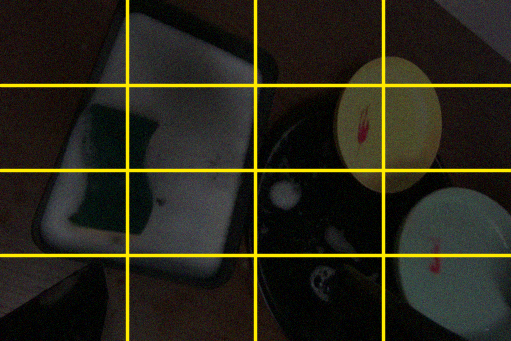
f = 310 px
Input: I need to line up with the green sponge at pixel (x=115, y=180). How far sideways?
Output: left: 9.6 cm
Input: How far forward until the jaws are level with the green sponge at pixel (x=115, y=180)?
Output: 18.4 cm
